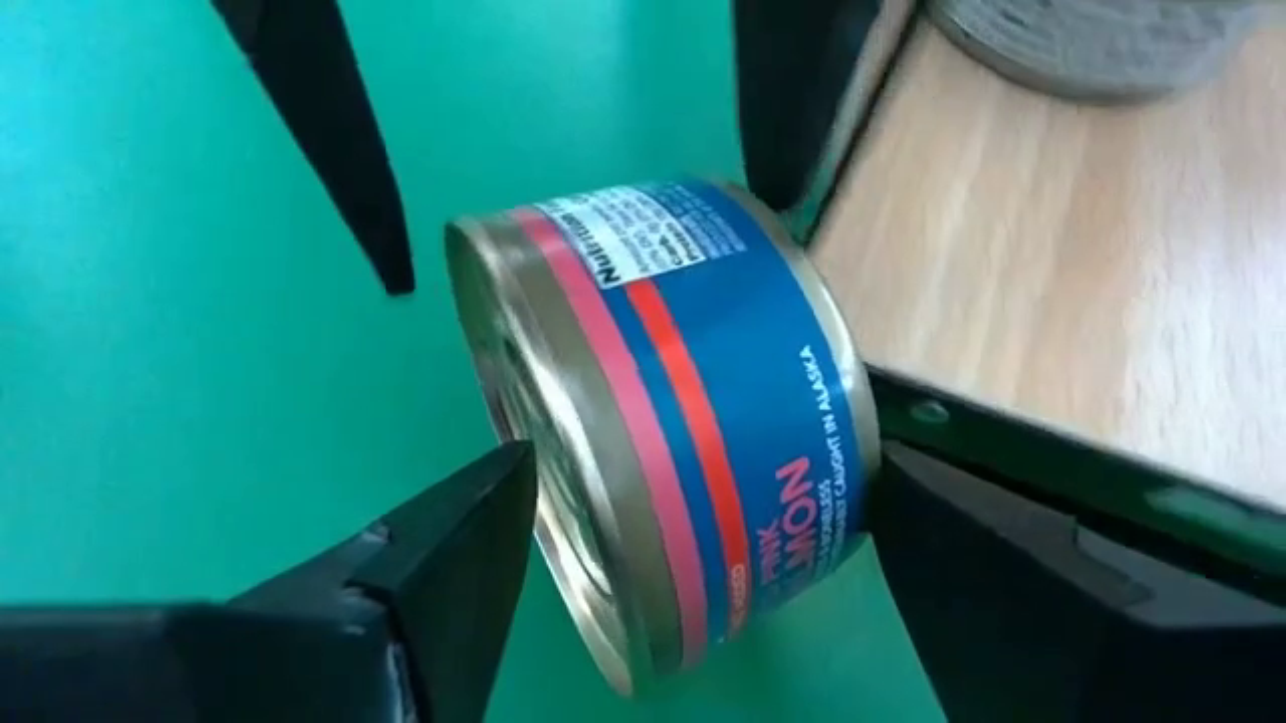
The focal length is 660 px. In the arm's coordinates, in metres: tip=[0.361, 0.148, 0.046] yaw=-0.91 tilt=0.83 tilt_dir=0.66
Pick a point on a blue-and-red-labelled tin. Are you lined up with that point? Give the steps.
Blue-and-red-labelled tin: at (684, 440)
Spot straight below the gripper: (704, 474)
Offset right in the image ≈ -0.005 m
Offset up in the image ≈ -0.003 m
Image right, in the arm's axes = (cos(yaw), sin(yaw)) = (cos(-0.91), sin(-0.91)) = (0.614, -0.790)
Image up, in the arm's axes = (-sin(yaw), cos(yaw)) = (0.790, 0.614)
Move = offset right * image right + offset up * image up = -0.005 * (0.614, -0.790) + (-0.003) * (0.790, 0.614) = (-0.005, 0.002) m
Target = tip + move = (0.361, 0.148) + (-0.005, 0.002) = (0.356, 0.150) m
Length of the move = sqrt((-0.005)^2 + 0.002^2) = 0.005 m
Lined up (within 0.02 m)? 0.005 < 0.02, so yes
